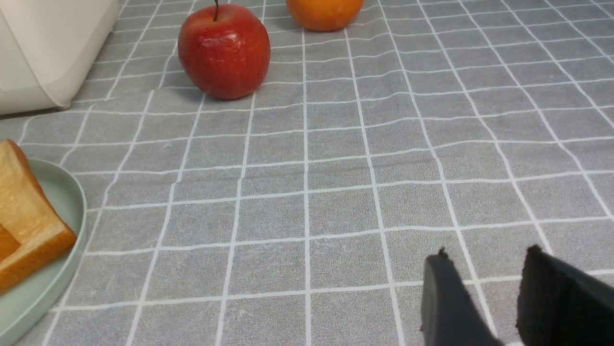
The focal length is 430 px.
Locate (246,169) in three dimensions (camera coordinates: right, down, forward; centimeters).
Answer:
(-5.4, -0.9, 33.6)

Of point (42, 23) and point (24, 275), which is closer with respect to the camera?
point (24, 275)

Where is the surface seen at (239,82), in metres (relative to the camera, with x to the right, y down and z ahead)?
(-0.069, -0.088, 0.390)

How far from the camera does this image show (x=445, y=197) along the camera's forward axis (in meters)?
0.30

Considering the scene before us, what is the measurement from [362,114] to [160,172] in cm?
17.4

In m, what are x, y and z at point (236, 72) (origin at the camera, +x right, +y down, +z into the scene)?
(-0.070, -0.095, 0.381)

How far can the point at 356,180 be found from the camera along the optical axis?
317 millimetres

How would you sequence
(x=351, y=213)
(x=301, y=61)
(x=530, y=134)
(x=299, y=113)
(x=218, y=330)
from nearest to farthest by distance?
1. (x=218, y=330)
2. (x=351, y=213)
3. (x=530, y=134)
4. (x=299, y=113)
5. (x=301, y=61)

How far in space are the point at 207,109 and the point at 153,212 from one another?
12.9cm

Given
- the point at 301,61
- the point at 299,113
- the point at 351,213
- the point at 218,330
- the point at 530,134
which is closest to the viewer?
the point at 218,330

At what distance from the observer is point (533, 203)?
0.944 ft

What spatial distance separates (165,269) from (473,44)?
369mm

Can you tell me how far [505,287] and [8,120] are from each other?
0.44 metres

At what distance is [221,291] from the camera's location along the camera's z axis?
25.7 centimetres

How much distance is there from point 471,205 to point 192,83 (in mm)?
296

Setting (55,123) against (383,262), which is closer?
(383,262)

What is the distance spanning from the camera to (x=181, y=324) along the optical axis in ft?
0.80

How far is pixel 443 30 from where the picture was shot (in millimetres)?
480

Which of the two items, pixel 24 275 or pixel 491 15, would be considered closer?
pixel 24 275

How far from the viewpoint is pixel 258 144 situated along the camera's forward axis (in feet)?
1.18

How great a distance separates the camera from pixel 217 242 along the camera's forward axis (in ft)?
0.93

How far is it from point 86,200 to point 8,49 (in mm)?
160

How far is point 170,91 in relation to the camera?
1.413 ft
